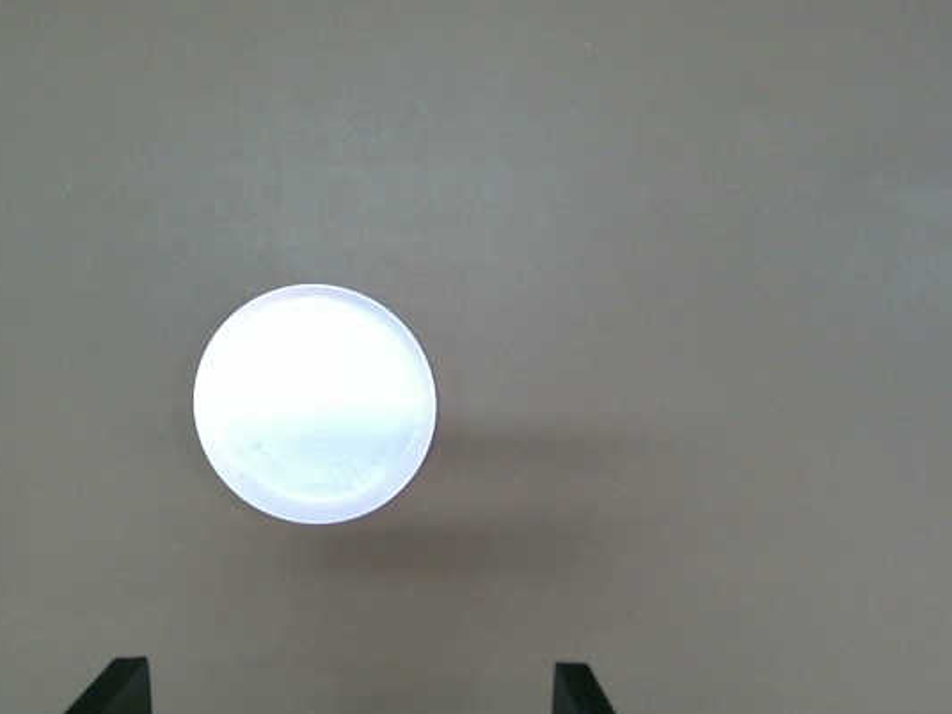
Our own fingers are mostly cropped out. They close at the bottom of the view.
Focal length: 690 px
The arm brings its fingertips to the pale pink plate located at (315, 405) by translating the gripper 5.5 centimetres left, 3.4 centimetres up and 38.2 centimetres forward.
